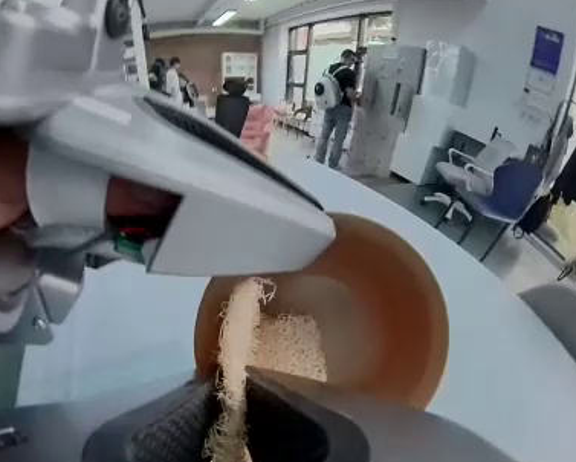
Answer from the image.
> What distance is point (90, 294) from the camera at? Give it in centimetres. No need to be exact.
22 cm.
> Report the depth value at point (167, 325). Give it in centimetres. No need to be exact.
21 cm.
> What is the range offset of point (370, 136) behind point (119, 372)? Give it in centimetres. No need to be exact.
307 cm.
